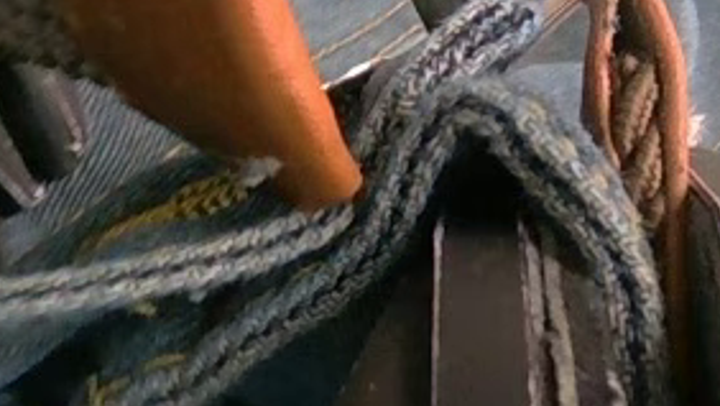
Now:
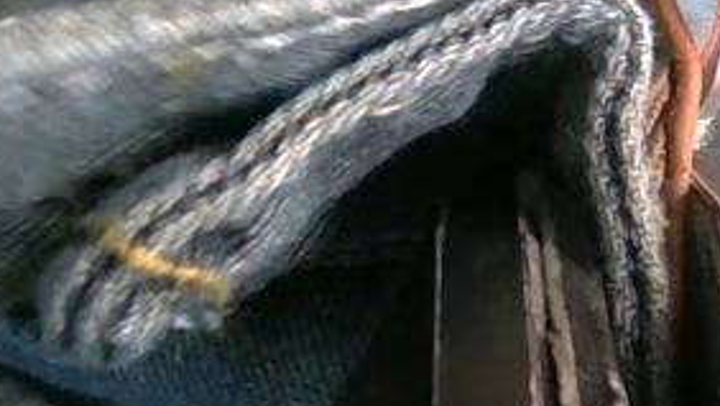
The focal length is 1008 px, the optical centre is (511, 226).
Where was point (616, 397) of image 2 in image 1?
on the gripper
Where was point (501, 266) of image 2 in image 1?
on the gripper
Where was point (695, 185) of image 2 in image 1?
on the gripper
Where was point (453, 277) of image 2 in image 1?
on the gripper
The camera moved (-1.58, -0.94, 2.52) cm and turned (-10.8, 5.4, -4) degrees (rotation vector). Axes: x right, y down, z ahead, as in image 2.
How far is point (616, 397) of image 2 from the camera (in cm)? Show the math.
In image 1: it moves with the camera, so can't triangulate
Estimated depth ≈ 6.9 cm
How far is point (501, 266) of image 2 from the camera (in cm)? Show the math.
In image 1: it moves with the camera, so can't triangulate
Estimated depth ≈ 6.9 cm
